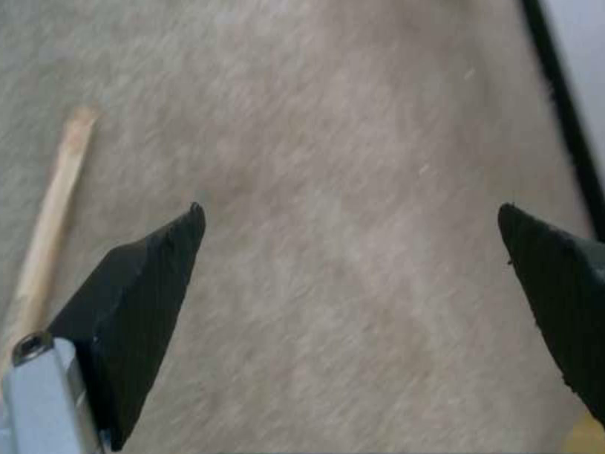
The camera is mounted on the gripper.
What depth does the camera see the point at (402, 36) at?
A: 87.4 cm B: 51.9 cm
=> B: 51.9 cm
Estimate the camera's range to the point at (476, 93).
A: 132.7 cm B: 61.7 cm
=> B: 61.7 cm
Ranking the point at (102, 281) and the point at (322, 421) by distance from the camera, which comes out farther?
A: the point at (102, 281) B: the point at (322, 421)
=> B: the point at (322, 421)
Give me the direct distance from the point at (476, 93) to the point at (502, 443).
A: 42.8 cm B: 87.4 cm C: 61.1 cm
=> A: 42.8 cm
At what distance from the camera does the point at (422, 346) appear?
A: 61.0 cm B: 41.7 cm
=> B: 41.7 cm
